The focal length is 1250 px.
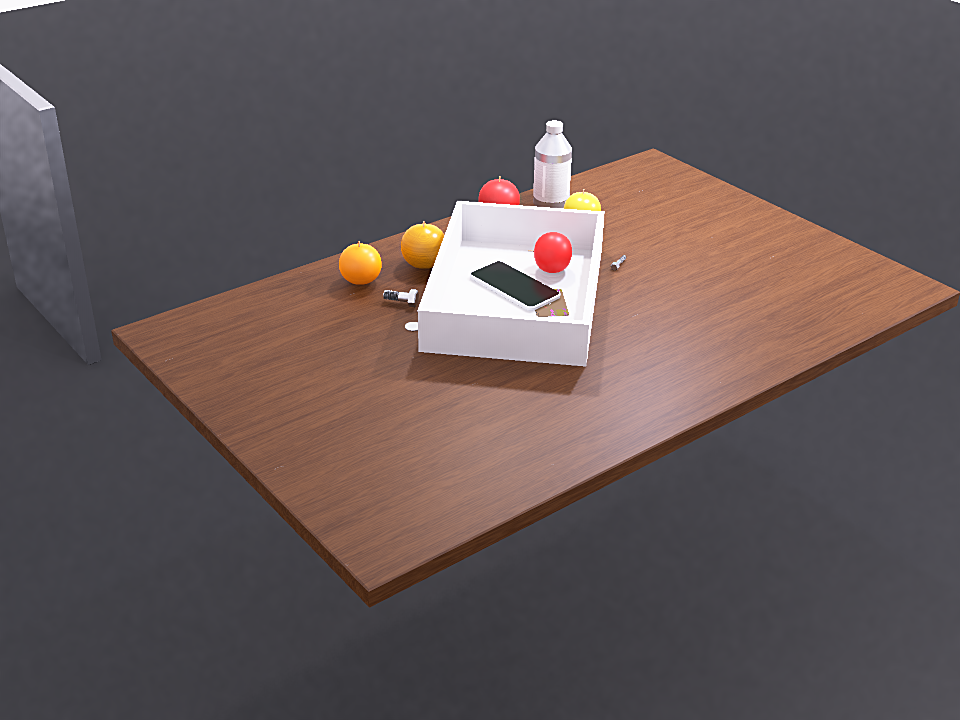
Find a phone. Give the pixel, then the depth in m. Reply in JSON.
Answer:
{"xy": [515, 285], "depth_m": 2.092}

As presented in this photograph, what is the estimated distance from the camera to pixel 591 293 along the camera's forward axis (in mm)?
1947

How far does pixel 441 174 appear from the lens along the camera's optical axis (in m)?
4.481

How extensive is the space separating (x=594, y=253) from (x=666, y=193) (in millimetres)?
429

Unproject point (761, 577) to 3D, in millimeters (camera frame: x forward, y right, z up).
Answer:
(2755, 619, -479)

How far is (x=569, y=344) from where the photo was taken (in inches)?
74.55

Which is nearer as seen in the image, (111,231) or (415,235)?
(415,235)

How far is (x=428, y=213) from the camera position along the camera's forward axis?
13.849ft

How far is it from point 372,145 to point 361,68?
818mm

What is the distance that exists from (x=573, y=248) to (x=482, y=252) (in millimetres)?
162

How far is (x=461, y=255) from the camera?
2.196 m

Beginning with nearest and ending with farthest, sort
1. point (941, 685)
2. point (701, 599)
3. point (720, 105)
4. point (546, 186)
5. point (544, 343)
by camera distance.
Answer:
point (544, 343) < point (546, 186) < point (941, 685) < point (701, 599) < point (720, 105)

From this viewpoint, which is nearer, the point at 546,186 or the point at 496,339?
the point at 496,339

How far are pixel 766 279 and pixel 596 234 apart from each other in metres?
0.304

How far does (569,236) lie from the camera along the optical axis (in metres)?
2.209

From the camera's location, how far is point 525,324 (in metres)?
1.886

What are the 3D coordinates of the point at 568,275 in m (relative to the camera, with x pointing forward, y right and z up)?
(2.140, 0.151, 0.144)

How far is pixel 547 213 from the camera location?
219.0cm
